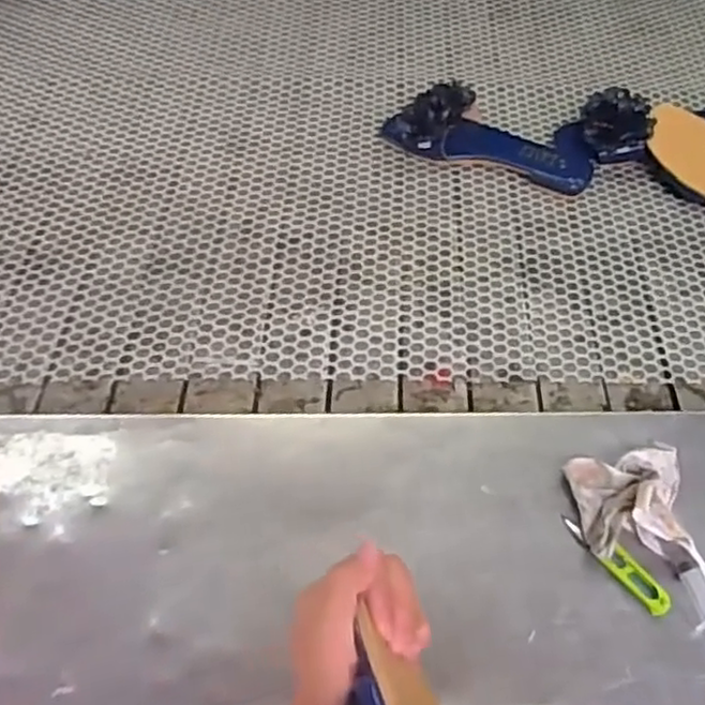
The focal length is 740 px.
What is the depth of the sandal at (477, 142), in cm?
88.8
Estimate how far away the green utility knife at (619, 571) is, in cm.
57.2
